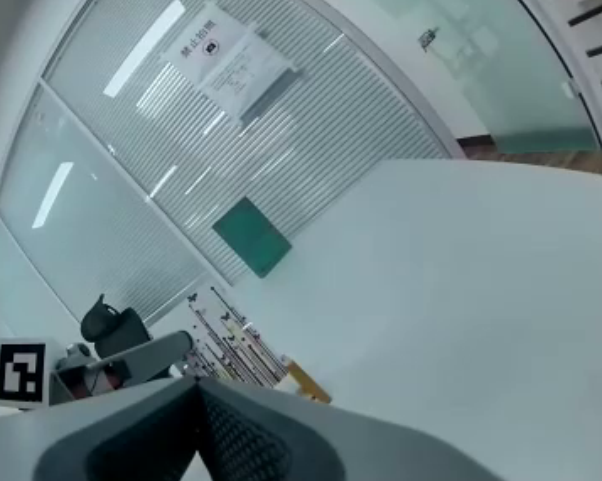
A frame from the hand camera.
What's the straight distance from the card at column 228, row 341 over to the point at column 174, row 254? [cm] 101.1
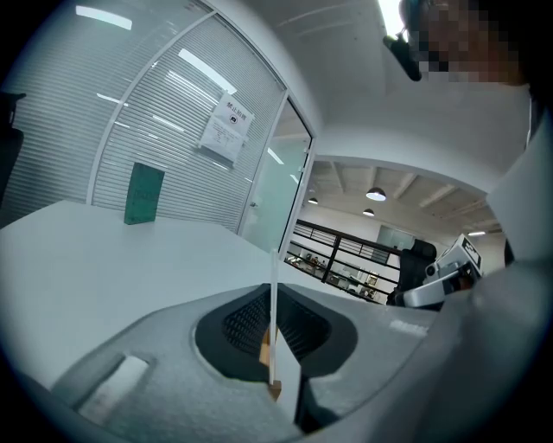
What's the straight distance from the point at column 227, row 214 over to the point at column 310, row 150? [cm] 175.7
